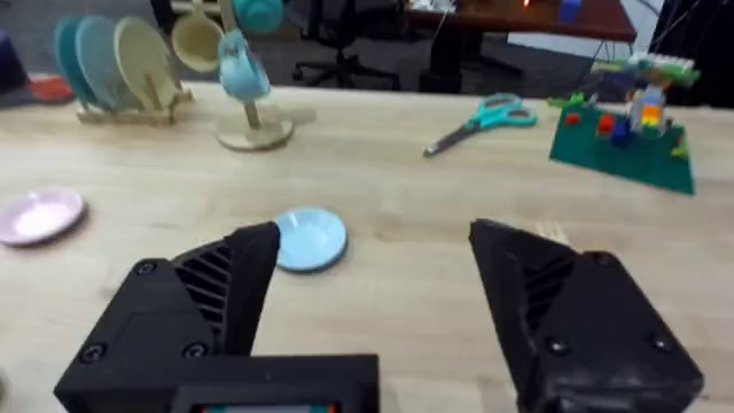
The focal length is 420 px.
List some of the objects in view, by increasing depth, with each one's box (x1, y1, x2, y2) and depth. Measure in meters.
- light blue plate: [274, 208, 346, 272]; 0.414 m
- pink plate: [0, 188, 85, 246]; 0.431 m
- blue mug: [218, 30, 271, 102]; 0.453 m
- cream mug: [171, 0, 224, 72]; 0.459 m
- light blue plate: [54, 17, 96, 104]; 0.512 m
- light blue plate: [76, 16, 141, 110]; 0.528 m
- green lego baseplate: [549, 106, 695, 195]; 0.530 m
- cream plate: [115, 17, 178, 110]; 0.543 m
- wooden mug stand: [216, 0, 294, 151]; 0.548 m
- teal scissors: [423, 93, 537, 157]; 0.600 m
- brown wooden desk: [406, 0, 637, 93]; 1.392 m

